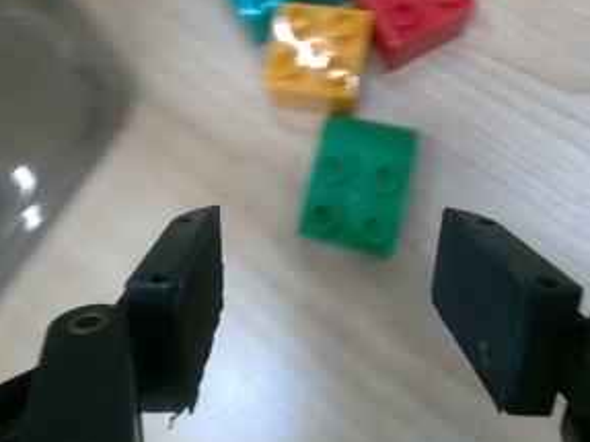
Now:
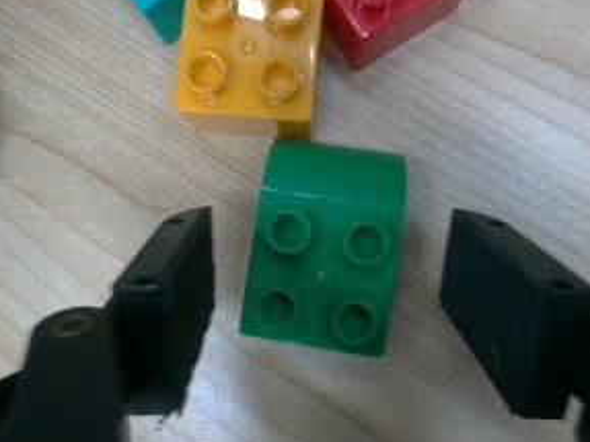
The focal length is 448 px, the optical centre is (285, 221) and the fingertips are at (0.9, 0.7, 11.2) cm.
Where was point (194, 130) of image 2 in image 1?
[274, 105]
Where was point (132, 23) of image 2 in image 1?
[236, 30]
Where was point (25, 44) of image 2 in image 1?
[160, 39]
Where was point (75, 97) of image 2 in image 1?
[192, 77]
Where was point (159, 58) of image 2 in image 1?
[253, 54]
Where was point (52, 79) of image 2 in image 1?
[178, 64]
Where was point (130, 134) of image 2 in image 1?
[229, 105]
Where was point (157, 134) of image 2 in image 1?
[247, 106]
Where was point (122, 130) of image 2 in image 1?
[223, 102]
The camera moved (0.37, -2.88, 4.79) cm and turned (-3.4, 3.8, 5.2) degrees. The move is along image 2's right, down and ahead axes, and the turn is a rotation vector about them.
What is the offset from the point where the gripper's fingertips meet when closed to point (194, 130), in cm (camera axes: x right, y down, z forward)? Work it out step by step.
In image 1: (274, 105)
Lens distortion: small
Corrected for the turn = (274, 105) rotated by (3.4, -3.8, -5.2) degrees = (232, 78)
Disparity in y = 78 - 130 = -52 px
Pixels from centre = 78 - 221 = -143 px
Depth = (focal length * move down - pixels from centre * move ahead) / disparity = (448 * (-2.88) - (-143) * 4.79) / (-52) = (-1290.24 - (-684.97)) / (-52) = -605.27 / (-52) = 11.6 cm
Right of the camera = (x - centre x) * depth / focal length = (194 - 285) * 11.6 / 448 = -2.4 cm
Down from the camera = (y - centre y) * depth / focal length = (130 - 221) * 11.6 / 448 = -2.4 cm
Offset = (right, down, depth) - fingertips = (-2.4, -2.4, 11.6) - (0.9, 0.7, 11.2) = (-3.3, -3.1, 0.4) cm
Between the fingers? no
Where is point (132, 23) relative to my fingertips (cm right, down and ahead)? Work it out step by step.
In image 1: (236, 30)
Lens distortion: small
Corrected for the turn = (236, 30) rotated by (3.4, -3.8, -5.2) degrees = (185, 2)
Disparity in x = 185 - 132 = 53 px
Pixels from centre = 185 - 285 = -100 px
Depth = (focal length * move right - pixels from centre * move ahead) / disparity = (448 * 0.37 - (-100) * 4.79) / 53 = (165.76 - (-479)) / 53 = 644.76 / 53 = 12.2 cm
Right of the camera = (x - centre x) * depth / focal length = (132 - 285) * 12.2 / 448 = -4.2 cm
Down from the camera = (y - centre y) * depth / focal length = (23 - 221) * 12.2 / 448 = -5.4 cm
Offset = (right, down, depth) - fingertips = (-4.2, -5.4, 12.2) - (0.9, 0.7, 11.2) = (-5.1, -6.1, 1.0) cm
Between the fingers? no
